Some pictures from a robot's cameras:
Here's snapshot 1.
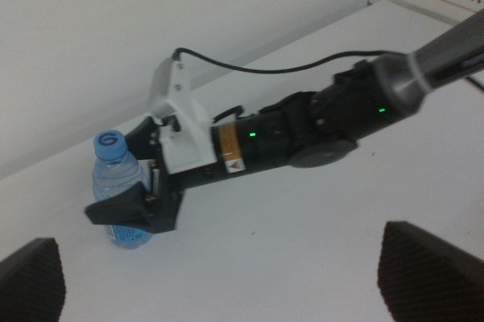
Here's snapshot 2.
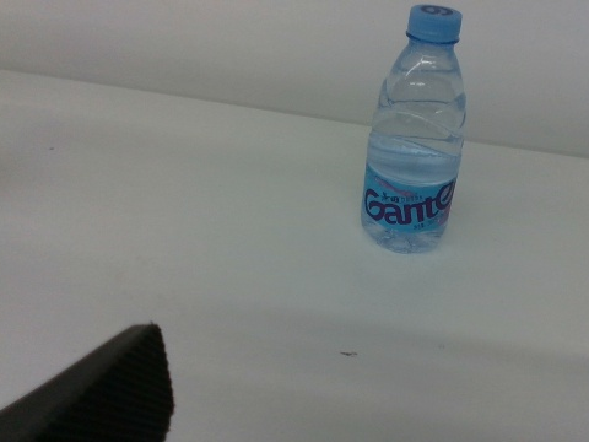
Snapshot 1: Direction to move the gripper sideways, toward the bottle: left.
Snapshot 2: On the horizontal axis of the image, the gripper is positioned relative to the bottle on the left.
